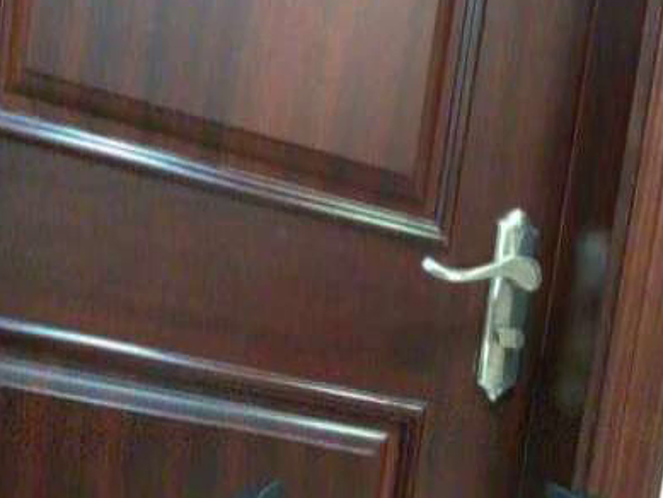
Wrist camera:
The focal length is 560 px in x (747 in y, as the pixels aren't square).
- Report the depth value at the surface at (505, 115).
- 0.580 m.
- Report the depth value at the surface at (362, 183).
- 0.572 m.
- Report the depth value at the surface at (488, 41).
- 0.579 m.
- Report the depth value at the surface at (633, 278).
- 0.486 m.
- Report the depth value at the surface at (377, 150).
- 0.573 m.
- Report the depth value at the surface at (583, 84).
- 0.579 m.
